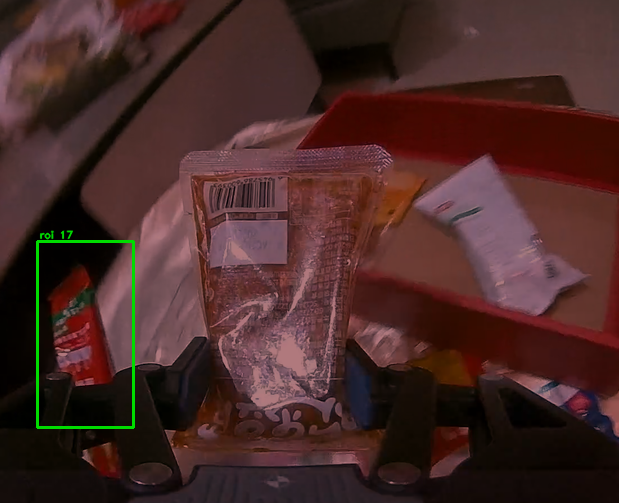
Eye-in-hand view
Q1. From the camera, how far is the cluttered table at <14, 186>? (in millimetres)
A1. Looks like 468 millimeters.

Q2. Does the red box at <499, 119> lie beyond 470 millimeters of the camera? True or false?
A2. false

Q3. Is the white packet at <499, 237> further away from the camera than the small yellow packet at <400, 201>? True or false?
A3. false

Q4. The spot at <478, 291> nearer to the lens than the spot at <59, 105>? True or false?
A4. true

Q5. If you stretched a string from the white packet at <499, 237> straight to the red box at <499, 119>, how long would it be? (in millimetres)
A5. Just about 101 millimeters.

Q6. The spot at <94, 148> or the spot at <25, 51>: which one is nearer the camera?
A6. Going with the spot at <94, 148>.

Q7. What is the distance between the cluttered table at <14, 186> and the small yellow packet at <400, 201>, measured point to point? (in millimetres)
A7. The distance is about 496 millimeters.

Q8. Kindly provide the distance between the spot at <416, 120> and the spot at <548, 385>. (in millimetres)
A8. They're about 241 millimeters apart.

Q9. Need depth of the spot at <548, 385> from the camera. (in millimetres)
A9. About 218 millimeters.

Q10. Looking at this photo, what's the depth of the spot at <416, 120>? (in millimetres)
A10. The camera is 349 millimeters from the spot at <416, 120>.

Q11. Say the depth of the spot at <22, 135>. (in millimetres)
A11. It's 629 millimeters away.

